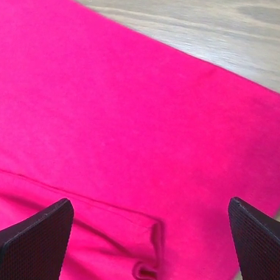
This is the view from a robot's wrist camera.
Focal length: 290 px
Prompt: How far does the arm still need to advance before the fingertips are even with the shirt seen at (107, 99) in centimeters? Return JSON.
Response: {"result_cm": 13.7}

Prompt: Is my end effector aligned on the shirt seen at (107, 99) inside 3 centimeters? Return JSON.
Response: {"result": false}

